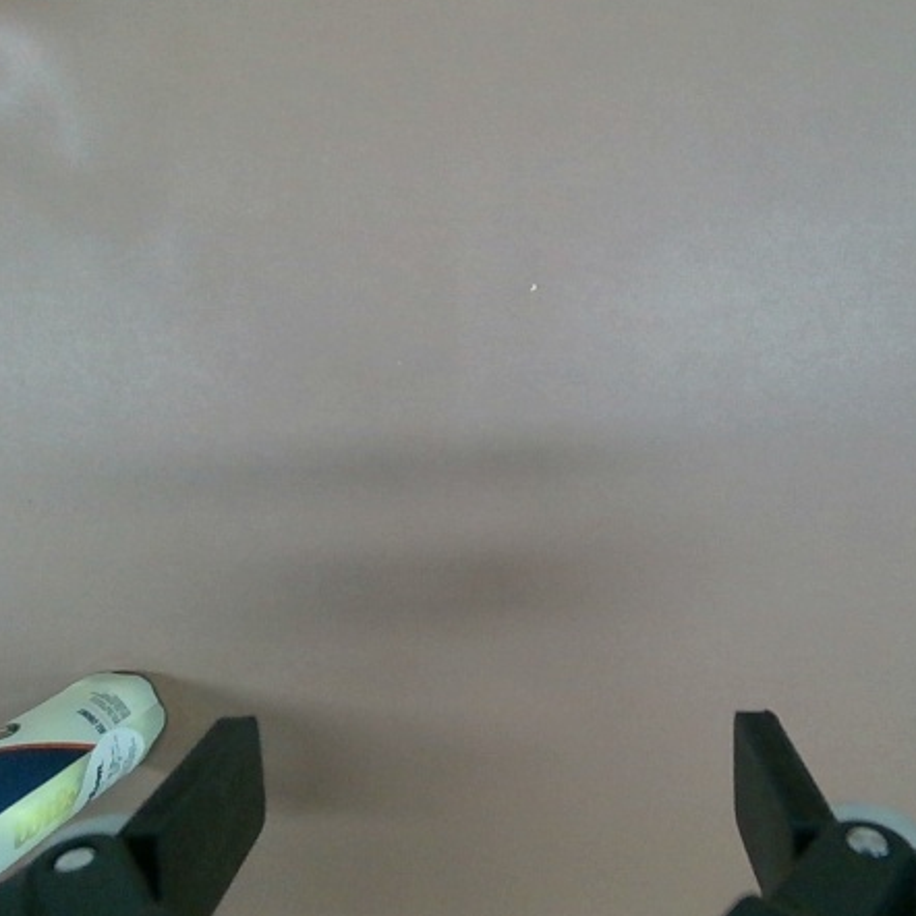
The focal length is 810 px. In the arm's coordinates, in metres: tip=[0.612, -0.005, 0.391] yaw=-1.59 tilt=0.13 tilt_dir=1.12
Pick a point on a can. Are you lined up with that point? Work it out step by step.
Can: pixel (9, 790)
Where the gripper would land: (600, 488)
Gap right in the picture ≈ -0.316 m
Gap up in the picture ≈ -0.147 m
Picture right, in the arm's axes = (cos(yaw), sin(yaw)) = (cos(-1.59), sin(-1.59)) = (-0.019, -1.000)
Picture up, in the arm's axes = (-sin(yaw), cos(yaw)) = (1.000, -0.019)
Move = gap right · picture right + gap up · picture up = -0.316 · (-0.019, -1.000) + (-0.147) · (1.000, -0.019) = (-0.141, 0.319) m
Goal = tip + move = (0.612, -0.005) + (-0.141, 0.319) = (0.471, 0.314) m
Length of the move = √((-0.141)² + 0.319²) = 0.349 m
Lined up (within 0.02 m)? 0.349 ≥ 0.02, so no
